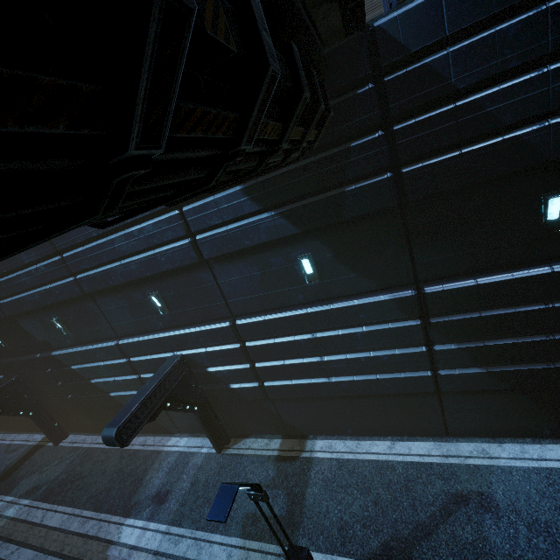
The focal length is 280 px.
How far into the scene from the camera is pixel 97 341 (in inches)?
515

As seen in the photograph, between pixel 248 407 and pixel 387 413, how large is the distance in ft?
18.2

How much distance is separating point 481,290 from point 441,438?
5.86 meters

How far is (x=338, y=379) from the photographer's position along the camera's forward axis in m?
9.61

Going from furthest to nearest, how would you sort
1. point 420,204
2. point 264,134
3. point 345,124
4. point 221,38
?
point 420,204
point 345,124
point 264,134
point 221,38

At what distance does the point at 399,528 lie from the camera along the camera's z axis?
310 inches

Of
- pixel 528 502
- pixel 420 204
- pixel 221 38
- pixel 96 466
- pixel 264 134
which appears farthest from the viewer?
pixel 96 466

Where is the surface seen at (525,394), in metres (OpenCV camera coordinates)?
(7.14, 3.32, 8.15)

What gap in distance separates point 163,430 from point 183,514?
487 cm

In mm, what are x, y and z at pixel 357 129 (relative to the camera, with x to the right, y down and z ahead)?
(1741, -3394, 6297)

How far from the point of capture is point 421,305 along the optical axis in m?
8.09

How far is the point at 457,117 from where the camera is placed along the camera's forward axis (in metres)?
5.73

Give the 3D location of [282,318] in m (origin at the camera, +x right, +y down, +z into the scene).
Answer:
(0.07, 1.27, 9.12)

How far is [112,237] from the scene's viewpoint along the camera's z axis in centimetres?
964

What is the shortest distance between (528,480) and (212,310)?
10701mm

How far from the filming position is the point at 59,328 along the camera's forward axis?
13055 millimetres

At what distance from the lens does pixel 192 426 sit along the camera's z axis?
13633 millimetres

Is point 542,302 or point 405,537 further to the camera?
point 405,537

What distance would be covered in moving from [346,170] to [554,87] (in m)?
3.92

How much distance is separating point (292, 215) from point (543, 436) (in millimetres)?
10163

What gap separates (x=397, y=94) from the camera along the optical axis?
5.84m

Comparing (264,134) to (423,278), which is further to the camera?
(423,278)

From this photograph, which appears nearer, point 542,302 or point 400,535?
point 542,302
